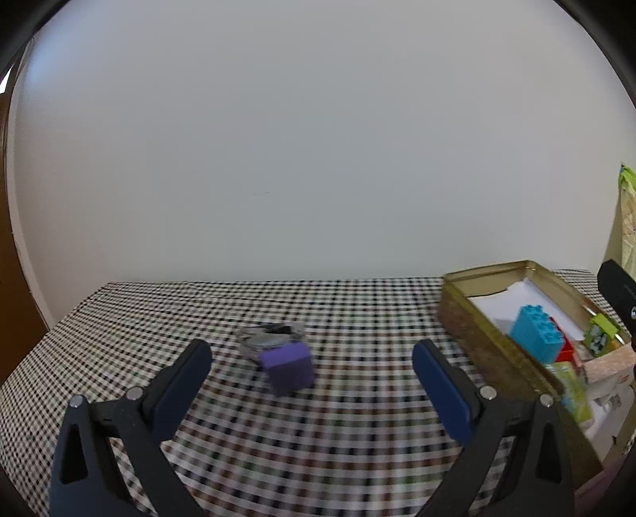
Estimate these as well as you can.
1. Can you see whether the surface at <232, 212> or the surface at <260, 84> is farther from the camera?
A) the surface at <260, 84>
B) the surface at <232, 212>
B)
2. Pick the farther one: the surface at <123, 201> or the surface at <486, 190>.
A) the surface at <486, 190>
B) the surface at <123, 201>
B)
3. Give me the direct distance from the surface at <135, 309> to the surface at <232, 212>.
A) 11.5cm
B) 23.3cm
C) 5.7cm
B)
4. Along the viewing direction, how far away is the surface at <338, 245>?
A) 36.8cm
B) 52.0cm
A)
